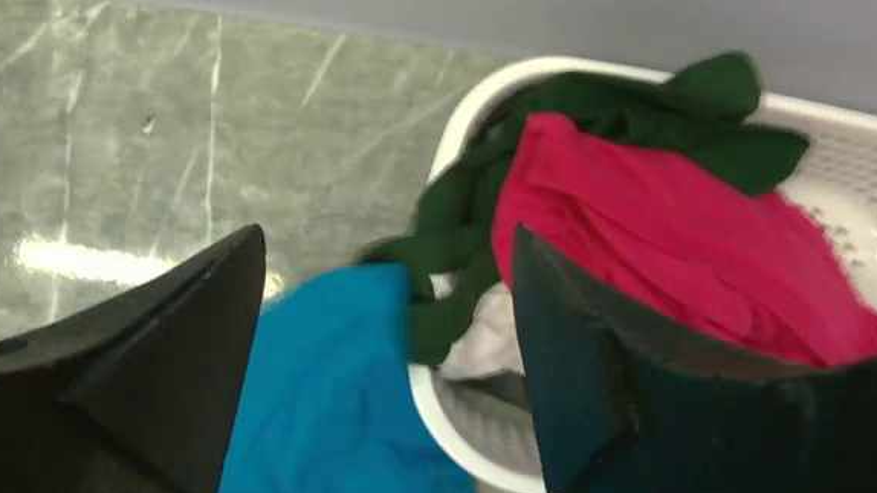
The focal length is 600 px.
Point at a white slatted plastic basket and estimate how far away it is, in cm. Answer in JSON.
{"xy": [838, 183], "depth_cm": 40.7}
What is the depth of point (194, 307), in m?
0.101
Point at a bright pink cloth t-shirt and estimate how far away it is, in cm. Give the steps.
Position in the image: (735, 264)
Edges: (503, 190), (850, 286)
Size in pixels = √((850 − 503)² + (286 − 190)²) = 360 px
Physical size ≈ 20.2 cm
Distance = focal length × physical size ÷ size in pixels = 600 × 20.2 ÷ 360 = 33.7 cm
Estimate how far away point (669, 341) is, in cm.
7.8
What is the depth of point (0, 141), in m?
0.415
